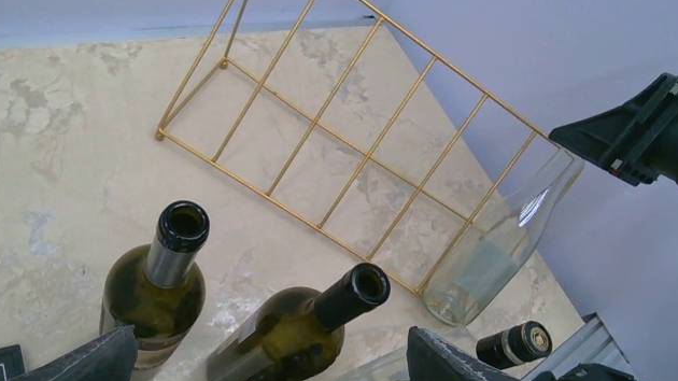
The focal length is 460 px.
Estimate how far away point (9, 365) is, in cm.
42.6
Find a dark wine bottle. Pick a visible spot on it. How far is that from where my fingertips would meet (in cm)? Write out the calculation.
Where the fingertips would meet: at (270, 335), depth ~ 14.8 cm
Dark wine bottle: at (283, 346), depth ~ 35.4 cm
Ahead = object depth - fingertip depth = 35.4 - 14.8 = 20.6 cm
Right of the fingertips ~ -0.1 cm
Down from the fingertips ~ 4.2 cm
Straight-line distance = sqrt(ahead**2 + right**2 + down**2) = sqrt(20.6**2 + (-0.1)**2 + 4.2**2) = 21.0 cm
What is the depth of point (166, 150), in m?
0.618
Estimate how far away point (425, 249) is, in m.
0.732
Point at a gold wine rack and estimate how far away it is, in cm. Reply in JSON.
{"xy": [226, 61], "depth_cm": 72.2}
